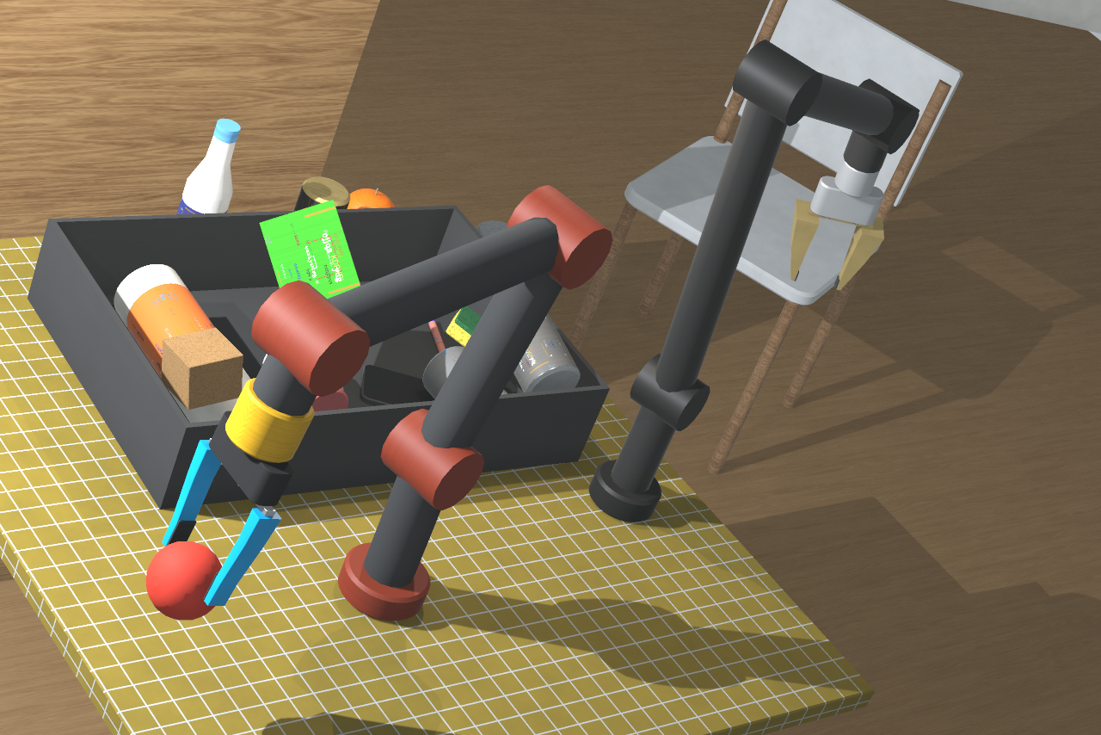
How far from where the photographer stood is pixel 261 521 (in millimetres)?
2306

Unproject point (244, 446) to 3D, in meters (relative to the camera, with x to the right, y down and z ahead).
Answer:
(-0.292, 0.075, 2.296)

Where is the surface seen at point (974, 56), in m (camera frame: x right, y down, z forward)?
(1.267, -0.928, 7.170)

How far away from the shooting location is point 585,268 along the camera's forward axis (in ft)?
8.296

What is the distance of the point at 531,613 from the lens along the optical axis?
279.8 cm

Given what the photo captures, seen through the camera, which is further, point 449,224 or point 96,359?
point 449,224

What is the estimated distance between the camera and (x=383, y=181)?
17.624ft

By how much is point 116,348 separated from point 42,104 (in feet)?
2.202

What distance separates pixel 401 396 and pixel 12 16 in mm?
745

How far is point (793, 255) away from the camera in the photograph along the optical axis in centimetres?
314.3

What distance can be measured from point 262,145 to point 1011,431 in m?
2.378

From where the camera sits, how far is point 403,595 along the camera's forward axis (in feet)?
8.823

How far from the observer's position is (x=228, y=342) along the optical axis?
2767 mm

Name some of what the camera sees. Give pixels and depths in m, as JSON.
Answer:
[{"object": "box", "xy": [201, 368], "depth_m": 2.720}]

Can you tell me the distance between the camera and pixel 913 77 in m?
4.784

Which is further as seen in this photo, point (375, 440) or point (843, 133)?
point (843, 133)

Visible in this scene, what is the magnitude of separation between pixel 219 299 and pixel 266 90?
1.809 feet

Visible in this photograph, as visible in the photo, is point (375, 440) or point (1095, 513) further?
point (1095, 513)
